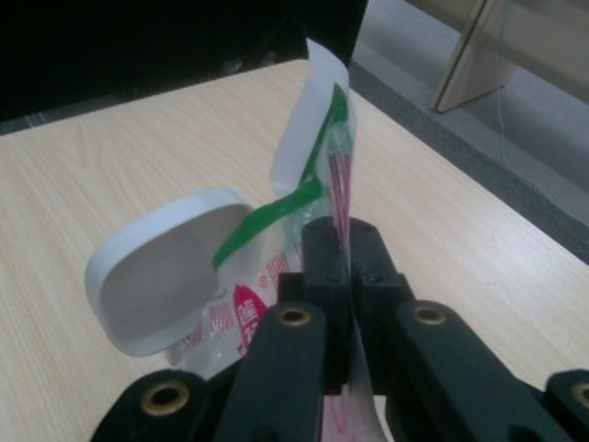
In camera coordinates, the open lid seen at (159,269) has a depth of 15.4 cm.
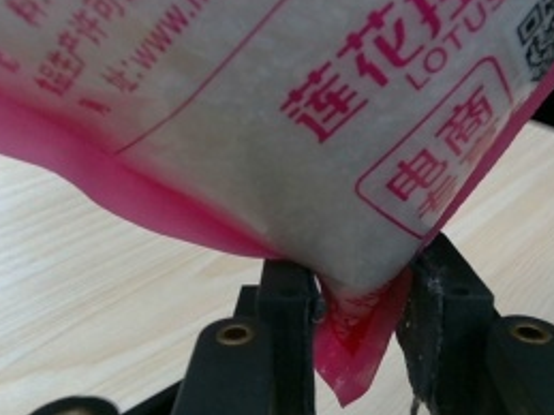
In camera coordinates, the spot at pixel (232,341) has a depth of 6.8 cm.
